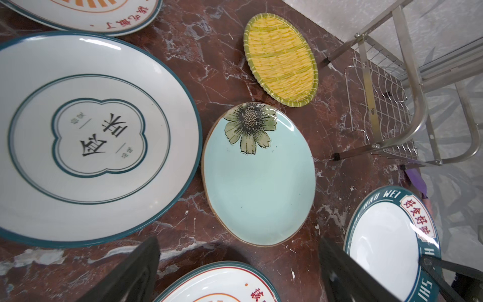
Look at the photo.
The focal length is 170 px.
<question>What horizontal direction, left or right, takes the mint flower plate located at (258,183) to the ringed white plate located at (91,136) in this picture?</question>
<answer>left</answer>
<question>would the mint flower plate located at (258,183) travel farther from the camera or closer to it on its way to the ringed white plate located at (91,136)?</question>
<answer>closer</answer>
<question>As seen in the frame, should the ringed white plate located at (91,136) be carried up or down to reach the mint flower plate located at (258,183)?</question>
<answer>down</answer>
